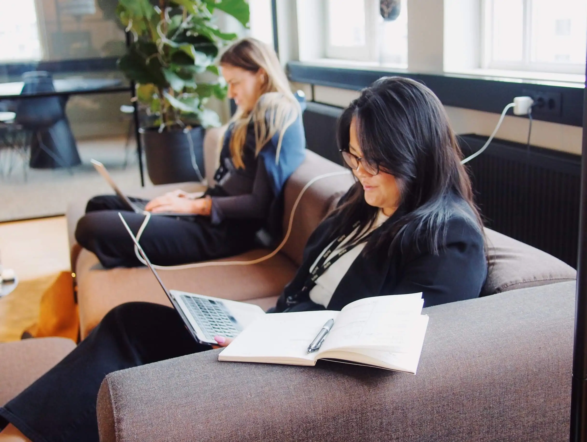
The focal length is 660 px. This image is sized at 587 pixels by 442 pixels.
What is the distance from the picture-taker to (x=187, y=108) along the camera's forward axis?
4.28 metres

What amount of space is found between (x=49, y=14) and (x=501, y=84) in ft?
11.5

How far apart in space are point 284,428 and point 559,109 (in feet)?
4.67

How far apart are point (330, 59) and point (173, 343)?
2985 millimetres

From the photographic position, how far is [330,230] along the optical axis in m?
1.66

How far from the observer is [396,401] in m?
1.02

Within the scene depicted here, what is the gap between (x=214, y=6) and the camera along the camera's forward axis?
4055 millimetres

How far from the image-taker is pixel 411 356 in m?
1.00

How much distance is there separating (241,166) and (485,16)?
1.11m

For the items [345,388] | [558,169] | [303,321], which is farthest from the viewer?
[558,169]

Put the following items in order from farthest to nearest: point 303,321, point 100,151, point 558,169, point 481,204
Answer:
point 100,151 → point 481,204 → point 558,169 → point 303,321

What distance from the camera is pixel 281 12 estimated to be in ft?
14.2

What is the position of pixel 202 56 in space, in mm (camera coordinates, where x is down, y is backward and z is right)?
(-1033, -4164, -571)

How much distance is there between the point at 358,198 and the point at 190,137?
3.09m

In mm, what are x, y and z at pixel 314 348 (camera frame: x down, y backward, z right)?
(203, -1056, 33)

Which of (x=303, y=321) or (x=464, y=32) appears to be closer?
(x=303, y=321)

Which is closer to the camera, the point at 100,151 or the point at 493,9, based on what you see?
the point at 493,9

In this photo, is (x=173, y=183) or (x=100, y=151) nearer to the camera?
(x=173, y=183)

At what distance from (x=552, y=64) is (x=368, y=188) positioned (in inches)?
49.3

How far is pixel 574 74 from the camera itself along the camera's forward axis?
2.18 metres

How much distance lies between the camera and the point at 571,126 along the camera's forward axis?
2.00 m

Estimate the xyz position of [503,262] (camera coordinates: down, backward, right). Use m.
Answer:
(0.09, -1.42, 0.45)

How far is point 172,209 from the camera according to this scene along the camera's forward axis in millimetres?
2512
